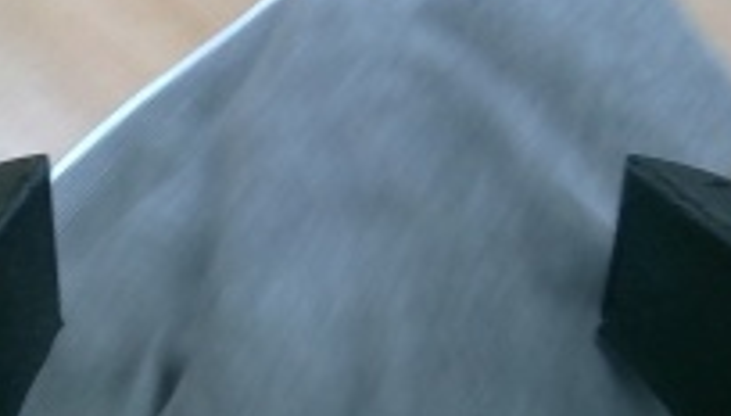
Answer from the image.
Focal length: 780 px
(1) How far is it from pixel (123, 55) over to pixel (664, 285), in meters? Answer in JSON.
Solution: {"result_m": 0.157}
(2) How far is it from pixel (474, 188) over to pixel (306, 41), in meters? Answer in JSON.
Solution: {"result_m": 0.063}
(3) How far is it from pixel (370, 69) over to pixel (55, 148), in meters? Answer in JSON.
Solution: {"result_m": 0.085}
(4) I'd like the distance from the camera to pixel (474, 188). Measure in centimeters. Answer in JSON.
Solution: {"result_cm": 18.6}
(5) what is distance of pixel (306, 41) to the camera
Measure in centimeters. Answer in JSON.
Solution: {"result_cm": 21.0}
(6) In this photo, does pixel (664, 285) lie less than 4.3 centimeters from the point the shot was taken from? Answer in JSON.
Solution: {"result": false}
